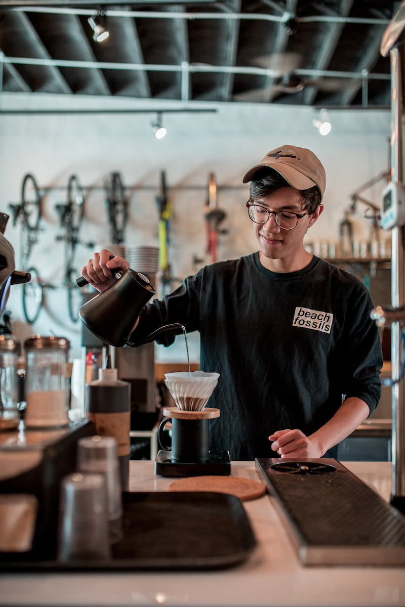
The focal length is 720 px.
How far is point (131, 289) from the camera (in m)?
1.565
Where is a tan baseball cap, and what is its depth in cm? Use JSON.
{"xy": [293, 167], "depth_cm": 176.6}
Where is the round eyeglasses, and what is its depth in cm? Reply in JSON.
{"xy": [279, 215], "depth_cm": 181.2}
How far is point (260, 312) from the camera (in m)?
1.898
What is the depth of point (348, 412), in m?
1.746
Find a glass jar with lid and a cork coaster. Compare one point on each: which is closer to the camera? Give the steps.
Glass jar with lid: pixel (46, 381), depth ≈ 128.1 cm
Cork coaster: pixel (221, 485), depth ≈ 142.6 cm
Depths: 128.1 < 142.6
Answer: glass jar with lid
